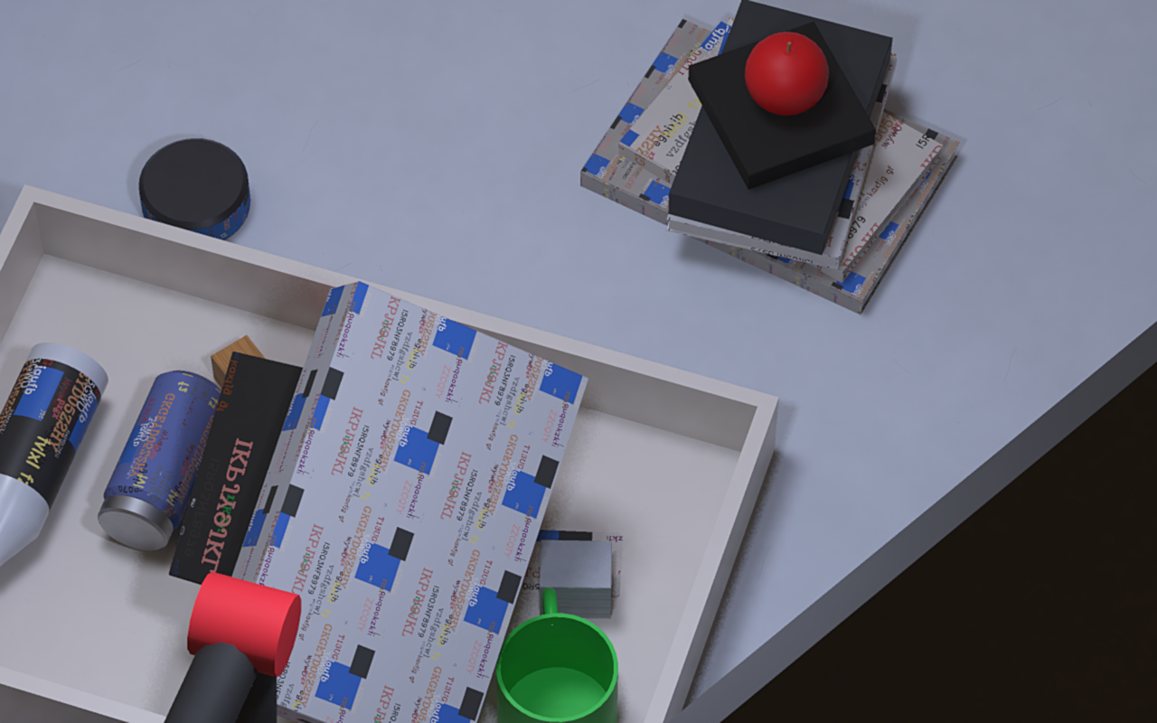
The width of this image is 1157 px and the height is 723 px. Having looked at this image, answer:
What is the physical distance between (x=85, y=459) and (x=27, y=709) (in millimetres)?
235

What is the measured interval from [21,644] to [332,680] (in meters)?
0.303

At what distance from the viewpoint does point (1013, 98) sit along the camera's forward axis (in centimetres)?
326.1

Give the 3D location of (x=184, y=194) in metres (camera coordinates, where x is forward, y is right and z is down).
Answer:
(3.169, -0.304, -0.129)

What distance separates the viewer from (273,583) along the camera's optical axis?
9.188 feet

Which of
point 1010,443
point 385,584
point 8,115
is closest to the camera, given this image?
point 1010,443

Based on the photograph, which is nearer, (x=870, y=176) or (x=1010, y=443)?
(x=1010, y=443)

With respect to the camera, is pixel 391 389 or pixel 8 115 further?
pixel 8 115

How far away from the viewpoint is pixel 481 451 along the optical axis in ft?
9.424

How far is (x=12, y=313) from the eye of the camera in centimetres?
314.2

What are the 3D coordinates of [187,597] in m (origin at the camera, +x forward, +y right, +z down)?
(3.021, -0.288, 0.174)

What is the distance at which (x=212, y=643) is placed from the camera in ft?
8.361

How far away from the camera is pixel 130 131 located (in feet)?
10.639

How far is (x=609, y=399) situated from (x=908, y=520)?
24.2 centimetres

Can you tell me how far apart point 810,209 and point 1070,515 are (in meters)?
0.590

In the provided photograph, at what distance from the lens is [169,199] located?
10.390 ft

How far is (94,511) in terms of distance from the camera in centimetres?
305.9
